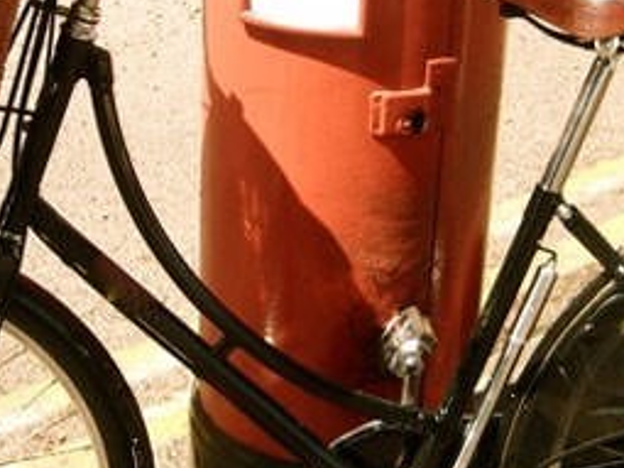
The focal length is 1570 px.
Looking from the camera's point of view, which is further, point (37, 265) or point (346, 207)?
point (37, 265)

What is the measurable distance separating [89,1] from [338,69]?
43cm

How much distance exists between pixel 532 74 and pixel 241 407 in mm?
3041

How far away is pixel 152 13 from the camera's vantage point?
5.52 metres

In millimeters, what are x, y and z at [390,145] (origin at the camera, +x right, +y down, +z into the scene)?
(122, -138, 2459)

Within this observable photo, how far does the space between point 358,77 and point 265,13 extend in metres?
0.17

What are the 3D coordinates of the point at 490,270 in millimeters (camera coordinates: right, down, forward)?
(463, 95, 4093)

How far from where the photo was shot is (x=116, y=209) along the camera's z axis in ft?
13.8

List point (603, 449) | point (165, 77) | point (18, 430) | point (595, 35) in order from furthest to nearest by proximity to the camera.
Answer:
point (165, 77) → point (18, 430) → point (603, 449) → point (595, 35)

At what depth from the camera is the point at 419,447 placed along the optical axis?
2.52 m

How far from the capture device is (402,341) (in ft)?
8.35

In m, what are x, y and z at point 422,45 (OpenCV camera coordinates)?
(0.17, -0.29, 2.39)

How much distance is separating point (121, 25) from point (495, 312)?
10.6ft

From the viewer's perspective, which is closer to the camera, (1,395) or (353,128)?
(353,128)

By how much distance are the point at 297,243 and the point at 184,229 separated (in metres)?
1.68

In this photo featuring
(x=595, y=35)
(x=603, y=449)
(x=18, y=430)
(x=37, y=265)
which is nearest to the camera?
(x=595, y=35)

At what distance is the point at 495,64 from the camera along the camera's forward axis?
2531 mm

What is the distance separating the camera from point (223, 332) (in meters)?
2.46

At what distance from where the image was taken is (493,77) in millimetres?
2529

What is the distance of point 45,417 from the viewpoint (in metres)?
3.36

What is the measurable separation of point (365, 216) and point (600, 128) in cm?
260

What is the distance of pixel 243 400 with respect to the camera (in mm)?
2459
